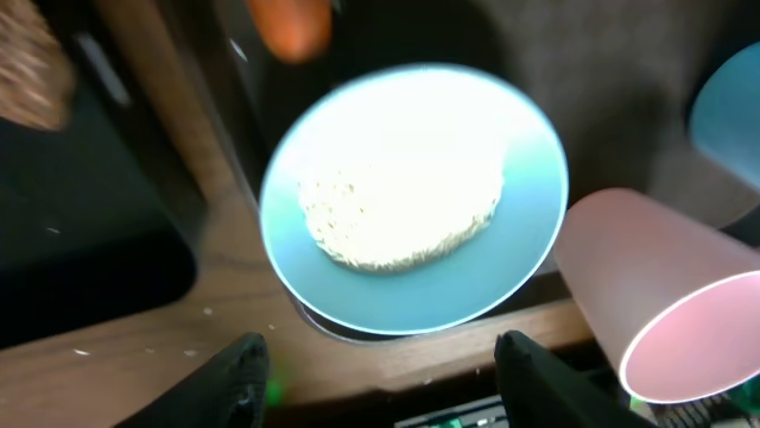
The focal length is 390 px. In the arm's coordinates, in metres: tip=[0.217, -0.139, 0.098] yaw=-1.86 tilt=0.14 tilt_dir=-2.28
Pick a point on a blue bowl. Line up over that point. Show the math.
Blue bowl: at (409, 195)
Spot straight below the gripper: (354, 186)
Gap right in the picture ≈ 0.026 m
Gap up in the picture ≈ -0.006 m
Picture right, in the arm's axes = (cos(yaw), sin(yaw)) = (cos(-1.86), sin(-1.86)) = (-0.285, -0.958)
Picture up, in the arm's axes = (-sin(yaw), cos(yaw)) = (0.958, -0.285)
Move = gap right · picture right + gap up · picture up = 0.026 · (-0.285, -0.958) + (-0.006) · (0.958, -0.285) = (-0.013, -0.023) m
Goal = tip + move = (0.217, -0.139) + (-0.013, -0.023) = (0.204, -0.162) m
Distance to move = √((-0.013)² + (-0.023)²) = 0.026 m
Lined up already (within 0.02 m)? 0.026 ≥ 0.02, so no
